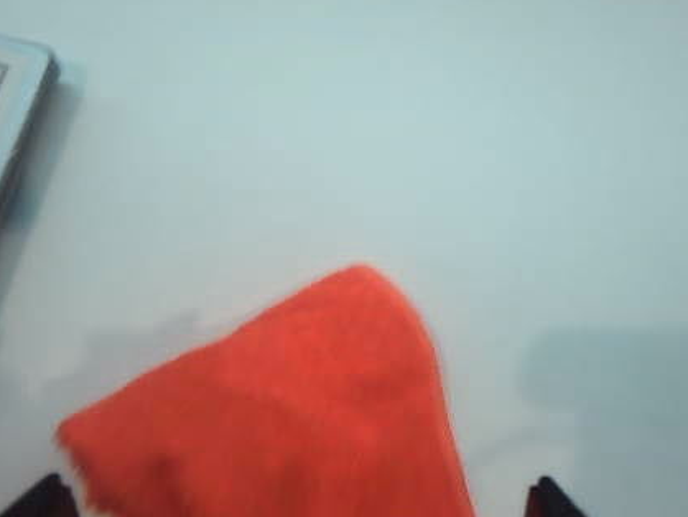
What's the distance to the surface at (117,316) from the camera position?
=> 0.28 meters
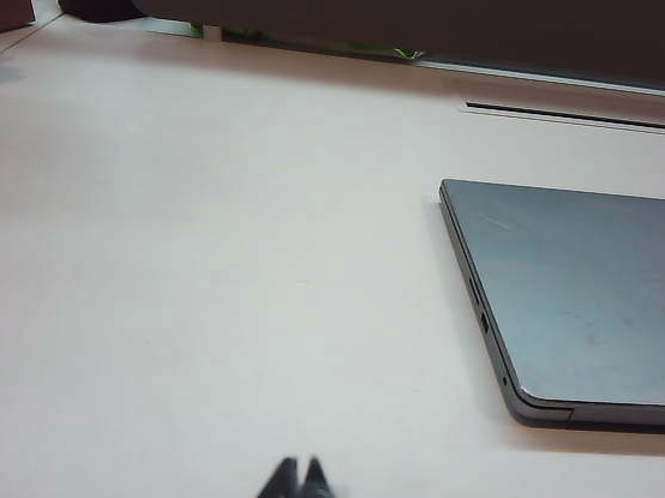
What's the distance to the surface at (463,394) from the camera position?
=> 0.28 meters
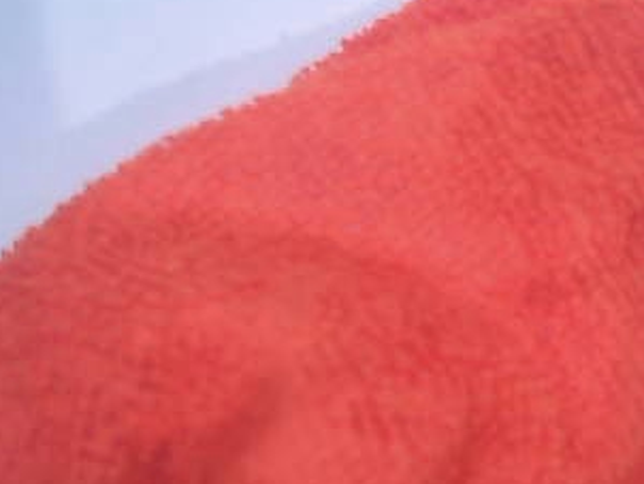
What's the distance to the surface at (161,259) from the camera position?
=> 0.12 meters
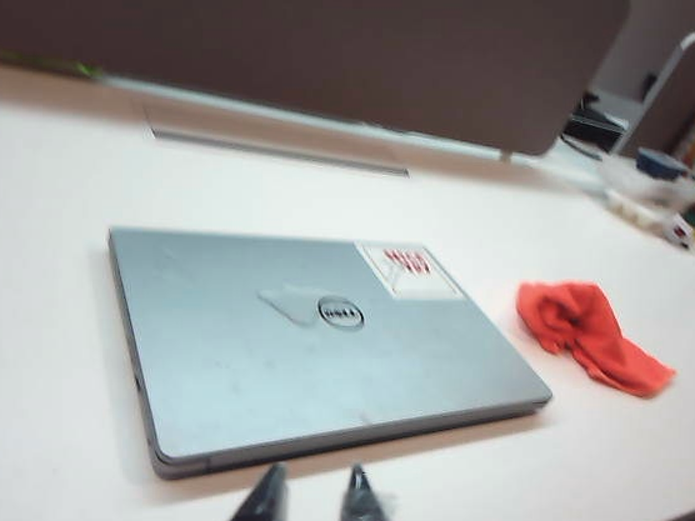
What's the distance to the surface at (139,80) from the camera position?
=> 0.76 meters
